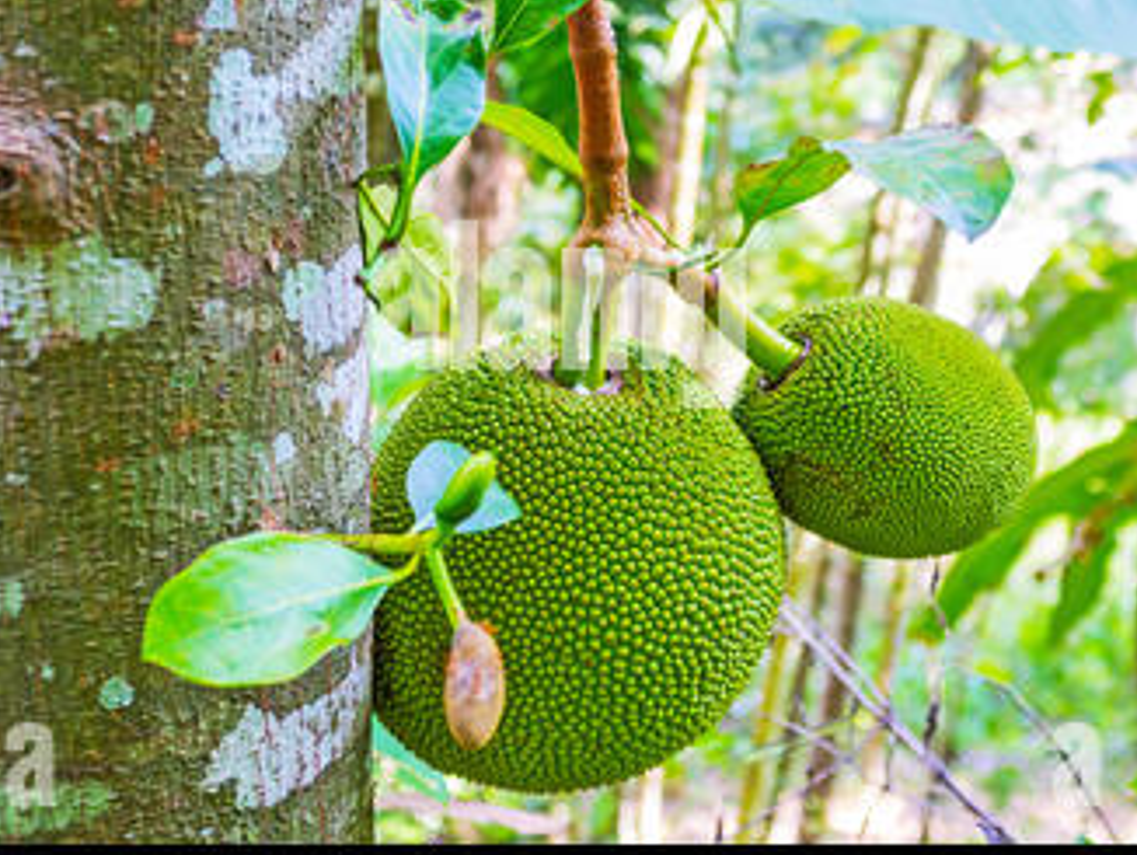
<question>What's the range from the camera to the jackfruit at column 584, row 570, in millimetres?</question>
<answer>628 millimetres</answer>
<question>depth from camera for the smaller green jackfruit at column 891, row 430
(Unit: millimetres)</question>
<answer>753 millimetres</answer>
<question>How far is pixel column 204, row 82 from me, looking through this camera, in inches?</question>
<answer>21.2 inches</answer>
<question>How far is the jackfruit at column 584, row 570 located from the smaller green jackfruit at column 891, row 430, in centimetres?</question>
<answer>18.9 centimetres</answer>
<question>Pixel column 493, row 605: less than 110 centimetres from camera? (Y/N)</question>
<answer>Y</answer>
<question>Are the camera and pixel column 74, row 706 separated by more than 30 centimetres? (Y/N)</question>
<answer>Y</answer>
